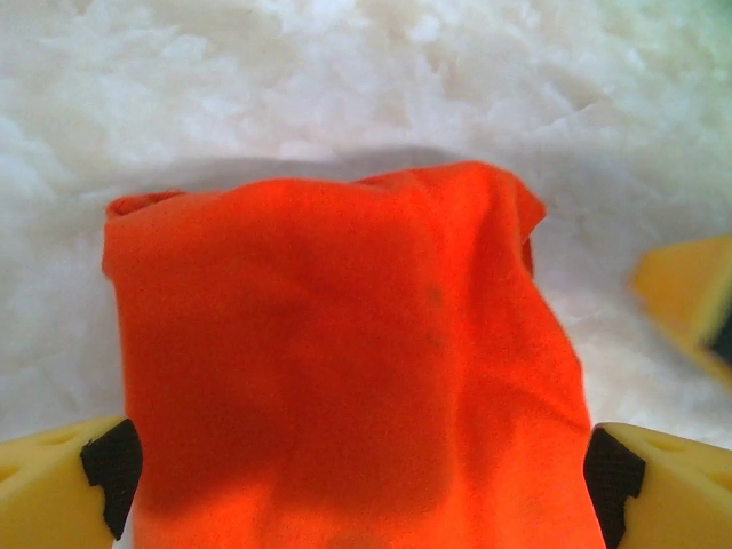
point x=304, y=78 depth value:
8.9 in
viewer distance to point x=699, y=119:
12.0 in
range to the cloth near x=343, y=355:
6.1 in
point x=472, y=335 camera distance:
6.8 in
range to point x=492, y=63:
10.5 in
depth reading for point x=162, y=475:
5.6 in
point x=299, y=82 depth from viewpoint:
8.9 in
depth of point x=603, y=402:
8.6 in
